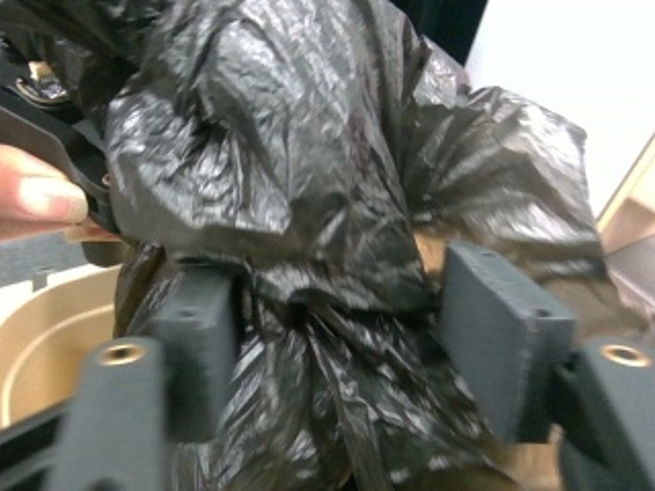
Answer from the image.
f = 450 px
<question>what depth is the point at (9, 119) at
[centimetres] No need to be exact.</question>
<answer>approximately 14 cm</answer>
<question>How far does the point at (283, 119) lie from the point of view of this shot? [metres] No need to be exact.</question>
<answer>approximately 0.08 m</answer>
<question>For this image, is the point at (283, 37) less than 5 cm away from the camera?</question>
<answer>no</answer>
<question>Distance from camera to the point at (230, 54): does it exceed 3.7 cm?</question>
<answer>yes</answer>
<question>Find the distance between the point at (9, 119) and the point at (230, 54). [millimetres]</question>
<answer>approximately 103 mm</answer>
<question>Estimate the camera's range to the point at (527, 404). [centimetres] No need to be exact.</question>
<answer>approximately 7 cm</answer>
